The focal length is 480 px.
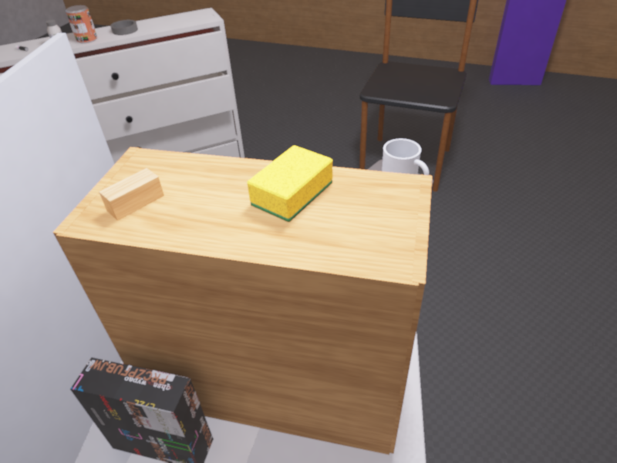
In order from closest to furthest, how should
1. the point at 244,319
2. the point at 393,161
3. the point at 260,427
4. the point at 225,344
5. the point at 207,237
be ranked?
the point at 207,237
the point at 244,319
the point at 225,344
the point at 260,427
the point at 393,161

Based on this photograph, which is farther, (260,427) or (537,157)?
(537,157)

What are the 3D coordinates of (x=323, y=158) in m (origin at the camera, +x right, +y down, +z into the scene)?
(0.021, -0.100, 0.655)

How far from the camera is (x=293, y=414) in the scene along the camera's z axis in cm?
80.9

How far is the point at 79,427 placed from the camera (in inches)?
51.39

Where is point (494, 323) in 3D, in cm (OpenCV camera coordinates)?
(69.6, 34.4, 178.9)

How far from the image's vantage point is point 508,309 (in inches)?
72.32

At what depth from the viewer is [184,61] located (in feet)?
5.949

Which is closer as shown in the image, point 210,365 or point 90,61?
point 210,365

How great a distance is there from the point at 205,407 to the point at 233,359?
0.199 m

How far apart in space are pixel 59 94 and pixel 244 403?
2.848ft

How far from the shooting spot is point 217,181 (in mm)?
695

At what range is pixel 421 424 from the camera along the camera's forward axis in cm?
86.8

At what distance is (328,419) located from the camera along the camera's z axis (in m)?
0.793

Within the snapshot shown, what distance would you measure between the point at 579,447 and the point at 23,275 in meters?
1.599

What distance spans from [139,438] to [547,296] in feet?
5.344

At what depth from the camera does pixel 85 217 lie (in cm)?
64.6
